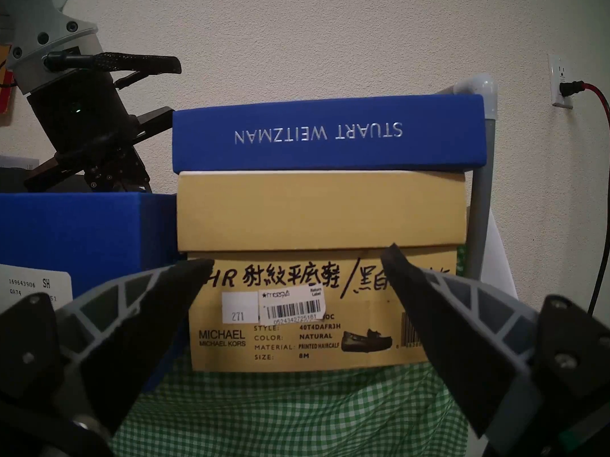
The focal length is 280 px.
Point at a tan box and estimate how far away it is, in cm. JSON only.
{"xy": [320, 212], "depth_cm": 15.2}
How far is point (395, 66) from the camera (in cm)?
46.7
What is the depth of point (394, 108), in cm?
15.6
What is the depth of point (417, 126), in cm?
15.6
